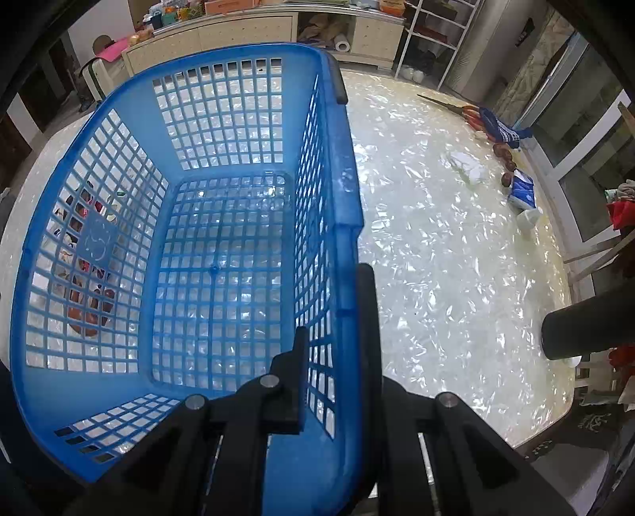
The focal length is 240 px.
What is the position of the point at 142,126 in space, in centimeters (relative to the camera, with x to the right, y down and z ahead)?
(-15.4, -12.9, 14.5)

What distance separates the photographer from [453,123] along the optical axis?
0.330 meters

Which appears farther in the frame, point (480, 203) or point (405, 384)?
point (480, 203)

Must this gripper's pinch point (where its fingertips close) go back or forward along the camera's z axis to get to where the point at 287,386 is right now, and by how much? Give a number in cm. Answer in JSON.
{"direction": "back", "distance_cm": 5.4}

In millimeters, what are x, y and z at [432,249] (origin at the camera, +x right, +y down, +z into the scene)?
(125, -24, 243)

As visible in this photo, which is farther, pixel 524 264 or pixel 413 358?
pixel 524 264

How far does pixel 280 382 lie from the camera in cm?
7.5

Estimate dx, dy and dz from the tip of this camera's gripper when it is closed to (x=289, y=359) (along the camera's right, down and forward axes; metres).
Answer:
(-0.012, -0.003, -0.039)

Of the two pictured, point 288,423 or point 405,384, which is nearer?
point 288,423

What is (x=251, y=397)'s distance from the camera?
0.068 meters

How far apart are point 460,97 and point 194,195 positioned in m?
1.899

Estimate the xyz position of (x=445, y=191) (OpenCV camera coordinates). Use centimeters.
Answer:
(16.6, -10.5, 27.2)

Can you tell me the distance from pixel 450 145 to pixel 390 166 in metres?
0.140

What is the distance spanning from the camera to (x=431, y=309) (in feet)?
0.730

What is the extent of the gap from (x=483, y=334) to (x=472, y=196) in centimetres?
18.4

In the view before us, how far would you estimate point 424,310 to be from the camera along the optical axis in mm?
222

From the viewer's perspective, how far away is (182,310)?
0.633 feet

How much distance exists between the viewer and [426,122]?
31.9cm

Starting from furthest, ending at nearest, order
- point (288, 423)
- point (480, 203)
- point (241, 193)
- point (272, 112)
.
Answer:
point (480, 203) → point (241, 193) → point (272, 112) → point (288, 423)

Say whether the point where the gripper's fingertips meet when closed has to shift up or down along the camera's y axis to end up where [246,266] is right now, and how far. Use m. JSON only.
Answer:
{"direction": "up", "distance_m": 0.042}

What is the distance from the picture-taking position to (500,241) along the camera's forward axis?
0.839 feet

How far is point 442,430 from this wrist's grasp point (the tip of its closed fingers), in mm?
84

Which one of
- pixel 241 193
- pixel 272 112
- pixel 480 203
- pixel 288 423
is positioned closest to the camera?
pixel 288 423

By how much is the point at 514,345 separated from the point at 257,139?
36.4 cm

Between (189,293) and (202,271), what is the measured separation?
0.079ft

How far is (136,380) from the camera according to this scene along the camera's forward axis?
158 millimetres

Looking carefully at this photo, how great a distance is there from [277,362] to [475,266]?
25.6cm
